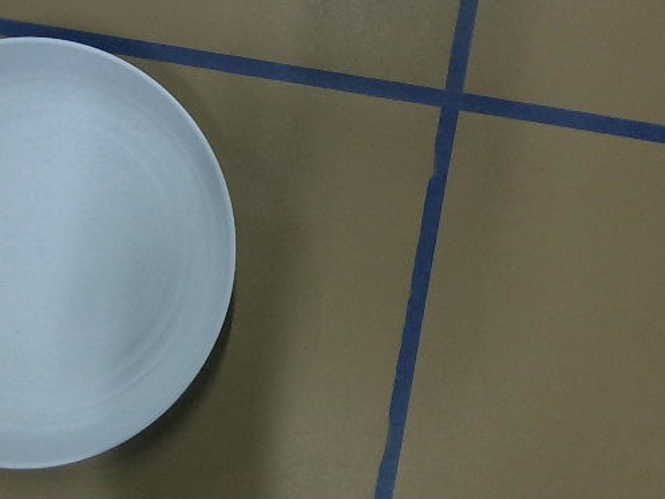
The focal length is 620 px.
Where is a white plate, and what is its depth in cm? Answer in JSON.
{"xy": [48, 222], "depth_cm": 35.0}
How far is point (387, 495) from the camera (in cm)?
34.2
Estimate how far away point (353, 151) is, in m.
0.35
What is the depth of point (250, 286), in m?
0.35
